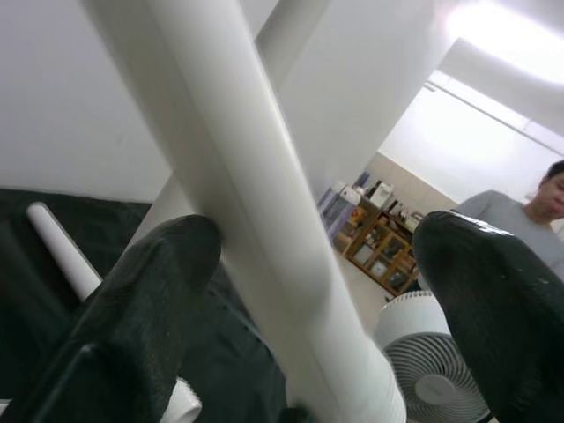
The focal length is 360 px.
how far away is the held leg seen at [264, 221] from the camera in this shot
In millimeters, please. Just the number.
93
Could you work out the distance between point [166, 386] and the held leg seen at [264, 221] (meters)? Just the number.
0.04
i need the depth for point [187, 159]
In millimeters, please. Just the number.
90
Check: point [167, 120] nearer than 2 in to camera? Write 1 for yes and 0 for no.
0
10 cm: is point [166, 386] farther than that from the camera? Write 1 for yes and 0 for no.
0
